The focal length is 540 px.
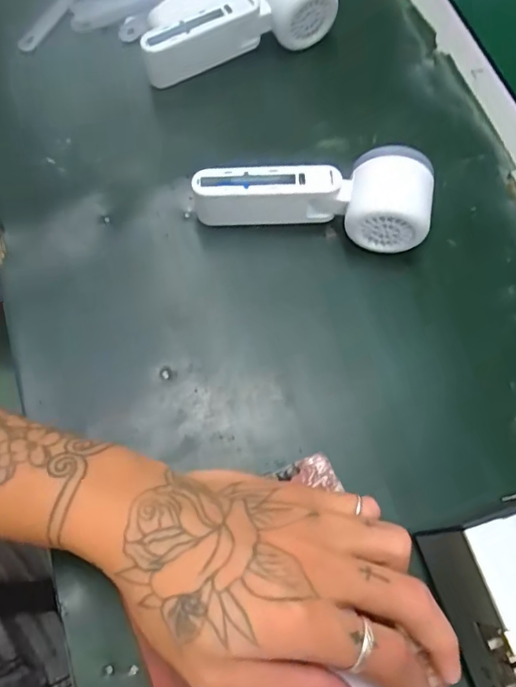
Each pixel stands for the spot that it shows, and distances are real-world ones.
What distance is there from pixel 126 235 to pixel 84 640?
0.268 meters

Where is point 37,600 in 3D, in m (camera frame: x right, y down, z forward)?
(-0.181, 0.211, 0.443)

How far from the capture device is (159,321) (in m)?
0.389

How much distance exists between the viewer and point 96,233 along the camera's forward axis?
400mm

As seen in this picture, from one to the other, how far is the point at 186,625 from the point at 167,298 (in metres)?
0.228

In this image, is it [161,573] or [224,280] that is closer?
[161,573]

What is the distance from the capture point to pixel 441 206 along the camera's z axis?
1.399 ft

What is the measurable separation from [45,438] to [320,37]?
0.414m

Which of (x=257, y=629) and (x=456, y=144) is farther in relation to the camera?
(x=456, y=144)

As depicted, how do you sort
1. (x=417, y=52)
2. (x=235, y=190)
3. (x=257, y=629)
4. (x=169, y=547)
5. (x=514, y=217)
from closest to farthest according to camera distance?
(x=257, y=629) < (x=169, y=547) < (x=235, y=190) < (x=514, y=217) < (x=417, y=52)

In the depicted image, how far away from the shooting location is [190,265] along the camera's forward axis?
0.398 meters

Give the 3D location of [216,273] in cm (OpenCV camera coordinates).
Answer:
(-3.1, -5.2, 40.0)

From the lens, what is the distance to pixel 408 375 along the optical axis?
0.373m

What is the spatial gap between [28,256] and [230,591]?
0.278m

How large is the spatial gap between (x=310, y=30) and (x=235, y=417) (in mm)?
343

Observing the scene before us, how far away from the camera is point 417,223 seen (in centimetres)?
36.8

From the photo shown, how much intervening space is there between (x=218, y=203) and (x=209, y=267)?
0.049 m

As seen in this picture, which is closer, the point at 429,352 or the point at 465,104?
the point at 429,352

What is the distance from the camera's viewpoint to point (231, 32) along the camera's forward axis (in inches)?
17.75

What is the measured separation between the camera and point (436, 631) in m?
0.239

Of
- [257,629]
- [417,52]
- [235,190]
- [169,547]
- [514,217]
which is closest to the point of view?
[257,629]

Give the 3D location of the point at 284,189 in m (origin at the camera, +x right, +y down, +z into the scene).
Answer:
(0.018, -0.106, 0.370)

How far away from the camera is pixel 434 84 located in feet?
1.513
